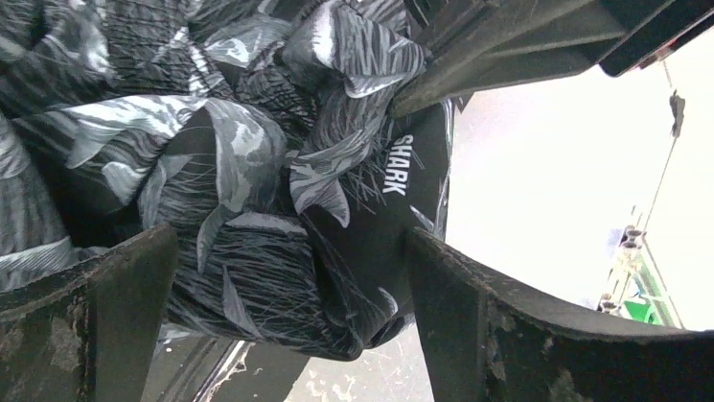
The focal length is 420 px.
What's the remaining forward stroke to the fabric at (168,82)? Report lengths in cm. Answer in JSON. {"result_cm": 8.7}
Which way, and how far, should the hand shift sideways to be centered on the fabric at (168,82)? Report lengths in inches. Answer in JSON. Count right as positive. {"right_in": -2.5}
